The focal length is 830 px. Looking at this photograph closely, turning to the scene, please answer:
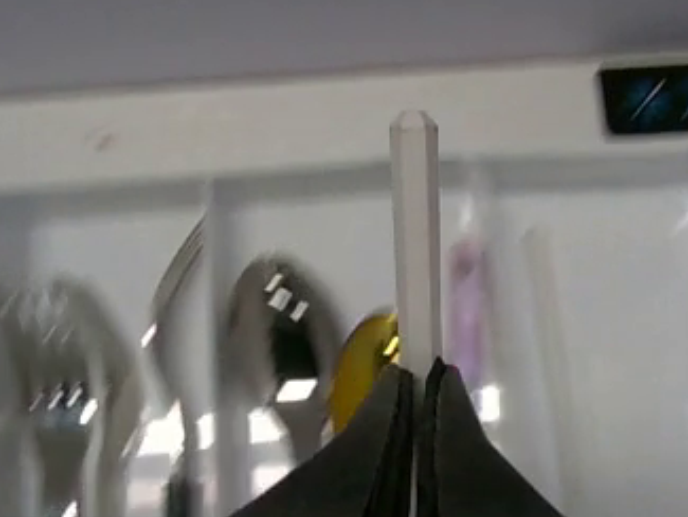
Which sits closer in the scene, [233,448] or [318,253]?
[233,448]

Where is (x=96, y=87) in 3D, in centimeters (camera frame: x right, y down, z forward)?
(-10.2, -7.1, 36.6)

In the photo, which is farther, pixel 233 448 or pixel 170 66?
pixel 170 66

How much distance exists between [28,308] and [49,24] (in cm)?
10.6

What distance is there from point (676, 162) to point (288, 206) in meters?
0.154

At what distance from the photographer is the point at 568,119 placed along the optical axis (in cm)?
34.5

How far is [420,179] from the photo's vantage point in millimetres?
145

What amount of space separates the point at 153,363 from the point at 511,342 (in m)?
0.137

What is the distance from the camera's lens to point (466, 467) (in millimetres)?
93

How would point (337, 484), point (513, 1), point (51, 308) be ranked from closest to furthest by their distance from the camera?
point (337, 484) → point (513, 1) → point (51, 308)

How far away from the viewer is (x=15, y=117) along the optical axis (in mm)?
367

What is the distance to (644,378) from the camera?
1.020 feet

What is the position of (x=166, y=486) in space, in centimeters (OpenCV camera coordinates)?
(-6.4, 8.4, 31.1)

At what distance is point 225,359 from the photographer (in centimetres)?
31.6

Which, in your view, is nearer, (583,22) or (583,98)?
(583,22)

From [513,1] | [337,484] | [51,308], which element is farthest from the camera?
[51,308]

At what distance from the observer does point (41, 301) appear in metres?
0.334

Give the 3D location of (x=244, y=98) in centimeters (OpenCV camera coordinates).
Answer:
(-4.1, -6.7, 36.1)

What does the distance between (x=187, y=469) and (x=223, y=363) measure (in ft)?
0.134

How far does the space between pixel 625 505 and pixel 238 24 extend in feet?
0.764

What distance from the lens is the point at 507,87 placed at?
13.85 inches

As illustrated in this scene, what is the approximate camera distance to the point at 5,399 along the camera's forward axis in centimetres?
32.7

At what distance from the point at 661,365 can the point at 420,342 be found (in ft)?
0.663
